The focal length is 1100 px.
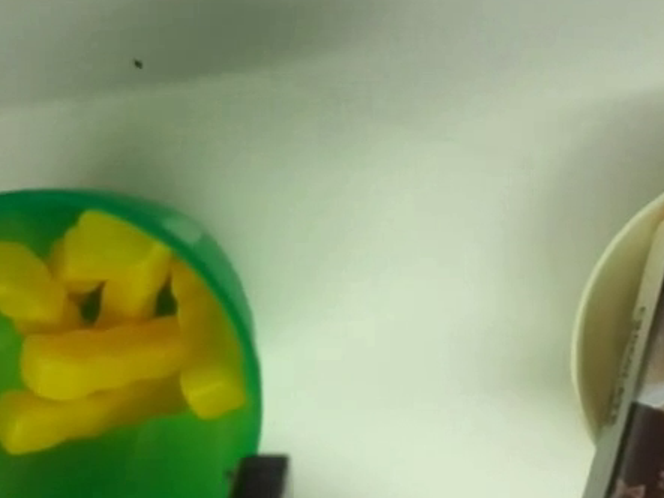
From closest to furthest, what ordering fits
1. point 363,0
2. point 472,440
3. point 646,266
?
point 646,266, point 363,0, point 472,440

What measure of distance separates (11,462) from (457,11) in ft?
0.467

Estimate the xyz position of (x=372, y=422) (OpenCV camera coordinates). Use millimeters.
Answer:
(10, 45, 280)

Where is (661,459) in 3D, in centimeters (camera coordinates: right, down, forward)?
(6.5, 4.2, 21.2)

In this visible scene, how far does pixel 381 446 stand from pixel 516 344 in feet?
0.143

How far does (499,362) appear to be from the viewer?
0.275 metres

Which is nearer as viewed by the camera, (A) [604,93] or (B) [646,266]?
(B) [646,266]

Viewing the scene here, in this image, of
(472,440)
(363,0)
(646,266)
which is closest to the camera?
(646,266)

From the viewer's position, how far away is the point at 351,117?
26.4cm

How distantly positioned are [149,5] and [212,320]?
2.96 inches

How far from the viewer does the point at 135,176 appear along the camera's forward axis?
0.881 feet

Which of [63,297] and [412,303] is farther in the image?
[412,303]

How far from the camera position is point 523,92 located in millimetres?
261

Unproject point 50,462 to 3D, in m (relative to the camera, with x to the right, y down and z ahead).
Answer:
(-0.062, 0.047, 0.242)

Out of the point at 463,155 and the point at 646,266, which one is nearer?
the point at 646,266

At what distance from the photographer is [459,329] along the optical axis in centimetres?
27.3

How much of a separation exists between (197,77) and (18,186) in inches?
2.01

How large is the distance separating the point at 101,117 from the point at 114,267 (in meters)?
0.040

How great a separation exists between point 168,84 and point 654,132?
11.5 centimetres

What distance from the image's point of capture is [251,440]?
0.203 m

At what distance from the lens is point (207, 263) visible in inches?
8.58

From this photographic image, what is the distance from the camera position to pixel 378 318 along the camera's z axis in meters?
0.274

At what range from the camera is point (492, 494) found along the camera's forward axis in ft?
0.928
